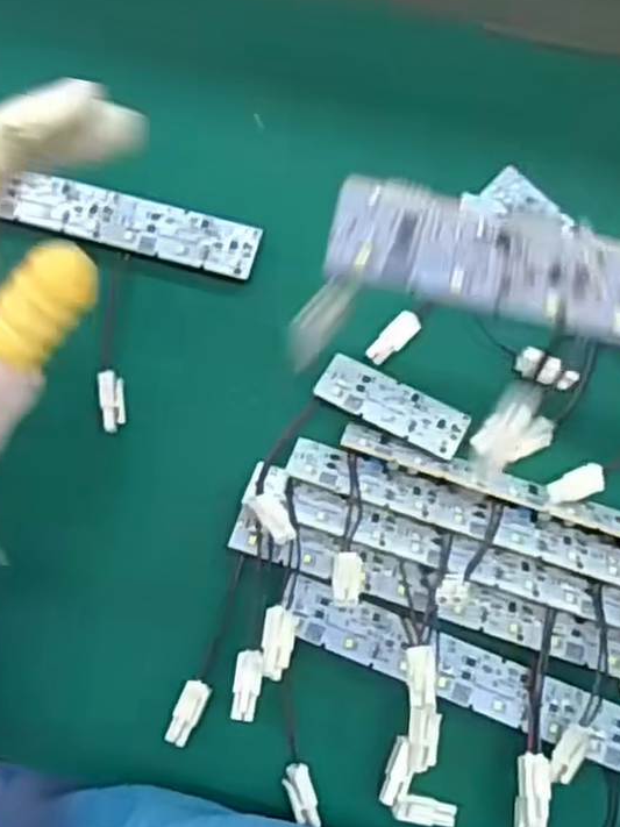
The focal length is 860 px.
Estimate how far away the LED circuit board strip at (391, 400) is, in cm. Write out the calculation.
Edges: (321, 374), (462, 442)
True size ~ 6.7 cm
Apparent size = sqrt((462 - 321)**2 + (442 - 374)**2) = 157 px
Depth = focal length * true size / apparent size = 860 * 6.7 / 157 = 36.7 cm
